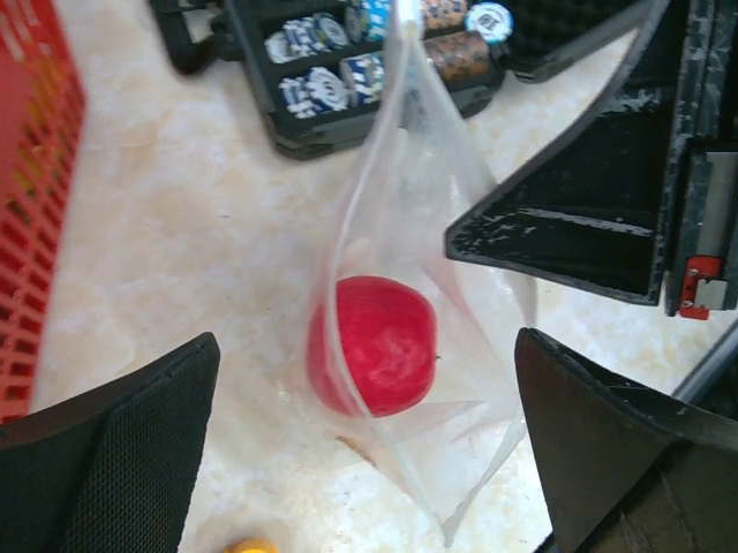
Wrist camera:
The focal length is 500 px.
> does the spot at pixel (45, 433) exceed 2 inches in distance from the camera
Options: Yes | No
Yes
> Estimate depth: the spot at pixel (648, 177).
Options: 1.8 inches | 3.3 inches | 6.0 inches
6.0 inches
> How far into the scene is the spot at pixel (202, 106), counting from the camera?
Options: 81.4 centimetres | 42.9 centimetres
42.9 centimetres
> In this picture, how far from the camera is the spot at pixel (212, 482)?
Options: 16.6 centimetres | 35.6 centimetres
35.6 centimetres
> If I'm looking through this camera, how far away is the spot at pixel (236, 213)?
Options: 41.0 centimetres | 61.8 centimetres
41.0 centimetres
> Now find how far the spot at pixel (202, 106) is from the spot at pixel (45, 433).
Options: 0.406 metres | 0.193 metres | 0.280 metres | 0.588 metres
0.406 metres
